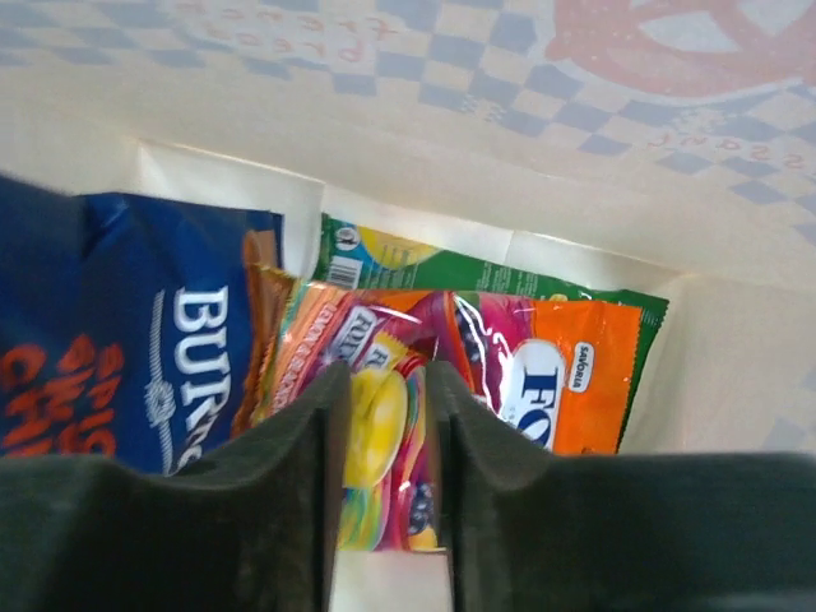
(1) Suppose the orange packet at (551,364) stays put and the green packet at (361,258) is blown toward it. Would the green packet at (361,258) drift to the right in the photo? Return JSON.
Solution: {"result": "yes"}
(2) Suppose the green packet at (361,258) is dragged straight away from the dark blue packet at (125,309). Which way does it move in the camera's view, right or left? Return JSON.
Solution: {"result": "right"}
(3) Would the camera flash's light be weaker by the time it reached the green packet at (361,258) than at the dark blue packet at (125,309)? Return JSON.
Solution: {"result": "yes"}
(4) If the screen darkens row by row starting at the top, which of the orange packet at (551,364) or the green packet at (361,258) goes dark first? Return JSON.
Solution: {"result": "the green packet"}
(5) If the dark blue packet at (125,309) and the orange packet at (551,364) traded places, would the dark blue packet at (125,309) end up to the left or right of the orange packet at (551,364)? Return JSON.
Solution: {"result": "right"}
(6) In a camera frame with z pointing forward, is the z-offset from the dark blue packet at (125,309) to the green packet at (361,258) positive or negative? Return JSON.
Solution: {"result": "positive"}
